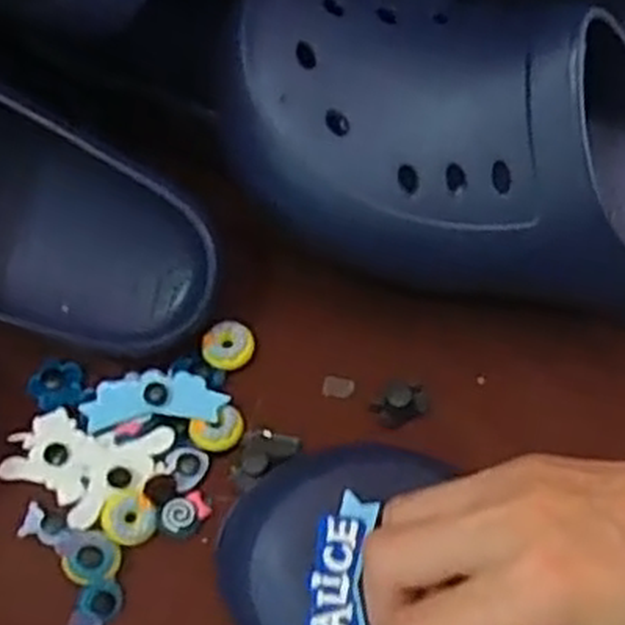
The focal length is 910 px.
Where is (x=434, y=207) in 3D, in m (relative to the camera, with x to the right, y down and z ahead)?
(0.051, -0.043, 0.380)

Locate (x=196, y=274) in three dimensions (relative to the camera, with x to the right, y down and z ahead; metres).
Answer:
(-0.050, -0.016, 0.414)

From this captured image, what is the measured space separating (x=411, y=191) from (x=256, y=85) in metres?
0.078

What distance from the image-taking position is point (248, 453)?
416mm

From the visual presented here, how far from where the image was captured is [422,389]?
1.385ft

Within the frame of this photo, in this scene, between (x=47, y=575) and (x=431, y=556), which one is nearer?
(x=431, y=556)

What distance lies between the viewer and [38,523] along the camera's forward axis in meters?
0.404

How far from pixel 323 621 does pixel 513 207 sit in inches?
7.21

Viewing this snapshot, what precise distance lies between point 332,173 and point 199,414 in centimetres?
12.4

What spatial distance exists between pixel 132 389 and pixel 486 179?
0.182 meters

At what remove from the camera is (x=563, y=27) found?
37.2 cm

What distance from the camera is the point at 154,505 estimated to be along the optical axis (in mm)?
401

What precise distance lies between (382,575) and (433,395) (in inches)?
6.20

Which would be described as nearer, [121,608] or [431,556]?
[431,556]

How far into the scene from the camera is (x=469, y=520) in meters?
0.267

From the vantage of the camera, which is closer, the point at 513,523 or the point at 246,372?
the point at 513,523

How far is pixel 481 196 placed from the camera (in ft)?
1.232

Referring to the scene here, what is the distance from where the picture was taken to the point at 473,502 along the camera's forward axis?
0.894 ft

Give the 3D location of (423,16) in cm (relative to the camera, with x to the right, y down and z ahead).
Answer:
(4.8, -12.5, 39.8)

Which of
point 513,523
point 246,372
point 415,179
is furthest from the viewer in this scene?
point 246,372

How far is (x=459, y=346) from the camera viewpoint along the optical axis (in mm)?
429

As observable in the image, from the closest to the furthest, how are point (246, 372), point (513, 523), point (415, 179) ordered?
point (513, 523)
point (415, 179)
point (246, 372)

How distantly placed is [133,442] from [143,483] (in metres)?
0.018
